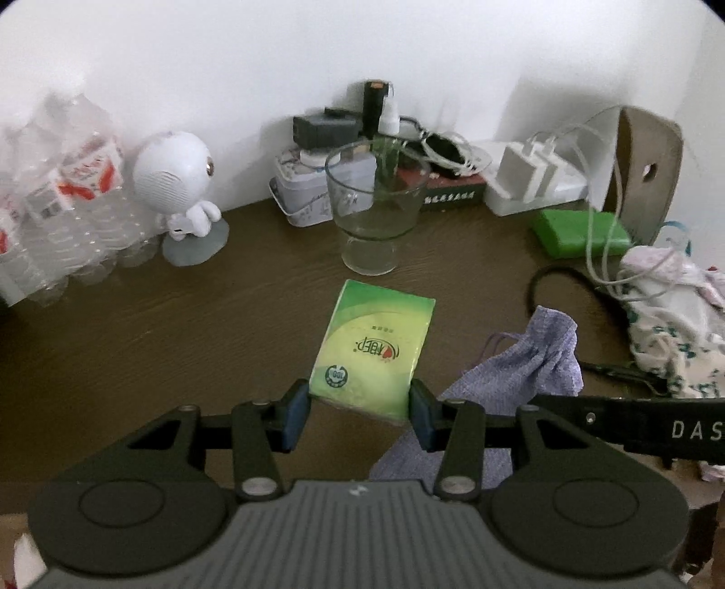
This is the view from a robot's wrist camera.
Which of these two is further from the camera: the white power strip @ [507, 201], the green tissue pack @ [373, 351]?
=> the white power strip
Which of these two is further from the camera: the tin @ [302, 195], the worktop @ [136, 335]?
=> the tin
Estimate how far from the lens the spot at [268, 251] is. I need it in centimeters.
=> 34.3 centimeters
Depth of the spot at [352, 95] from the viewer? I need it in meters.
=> 0.334 meters
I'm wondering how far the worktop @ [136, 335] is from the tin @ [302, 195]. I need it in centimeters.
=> 22.0 centimeters
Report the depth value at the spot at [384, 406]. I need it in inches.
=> 5.7 inches
